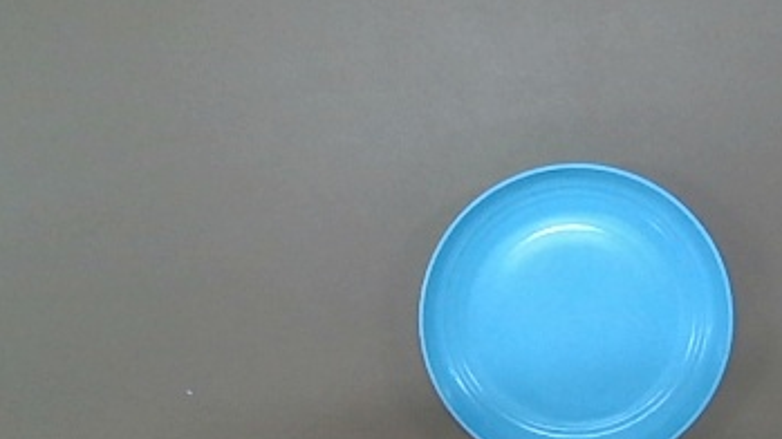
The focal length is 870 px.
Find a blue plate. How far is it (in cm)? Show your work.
Location: (574, 310)
Edges: (467, 209), (687, 429)
Size in the image = √((687 - 467)² + (429 - 209)²) = 311 px
Physical size ≈ 19.9 cm
Distance from the camera = focal length · physical size / size in the image = 870 · 19.9 / 311 = 55.7 cm
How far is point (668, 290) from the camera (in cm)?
56.0
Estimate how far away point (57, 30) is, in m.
0.566
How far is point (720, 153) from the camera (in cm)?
56.2
